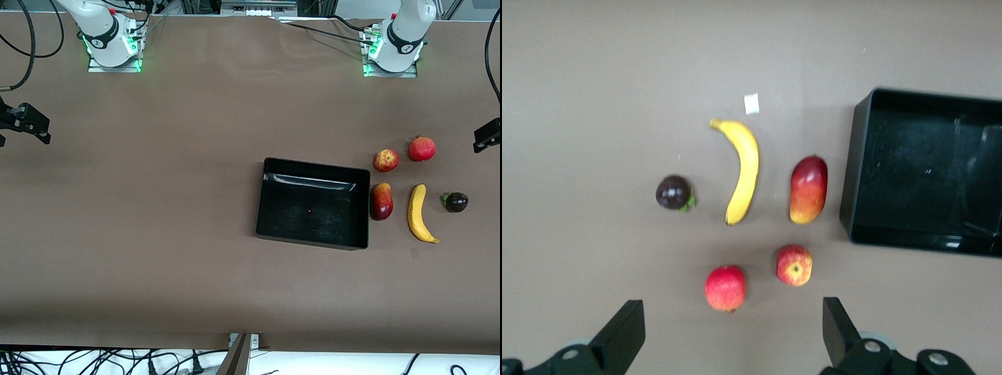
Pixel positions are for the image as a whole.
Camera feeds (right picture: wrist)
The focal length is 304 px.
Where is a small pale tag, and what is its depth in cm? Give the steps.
Pixel: (752, 103)
Edge pixels: (750, 94), (752, 114)
Span in the image = sqrt((752 - 750)**2 + (114 - 94)**2) = 20 px
Actual span ~ 3.4 cm
Depth = focal length * actual span / span in the image = 304 * 3.4 / 20 = 51.7 cm
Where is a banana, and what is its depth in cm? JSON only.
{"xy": [744, 176], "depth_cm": 52.4}
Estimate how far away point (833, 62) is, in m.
0.524
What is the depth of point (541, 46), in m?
0.529
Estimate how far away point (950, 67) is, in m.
0.521
